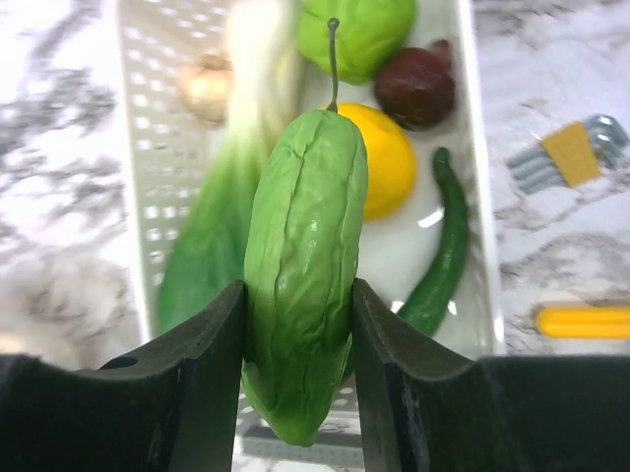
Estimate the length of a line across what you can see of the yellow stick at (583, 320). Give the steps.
Real size ≈ 1.7 cm
Edges: (583, 307), (583, 337)
Size in the image = 337 − 307 = 30 px
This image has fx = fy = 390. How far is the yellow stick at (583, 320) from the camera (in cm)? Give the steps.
Distance from the camera = focal length × real size / size in the image = 390 × 1.7 / 30 = 22.1 cm
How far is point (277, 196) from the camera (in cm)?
13.4
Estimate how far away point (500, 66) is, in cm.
24.0
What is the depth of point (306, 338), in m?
0.129
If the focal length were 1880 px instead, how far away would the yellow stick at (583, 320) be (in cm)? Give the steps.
Distance from the camera = focal length × real size / size in the image = 1880 × 1.7 / 30 = 106.5 cm
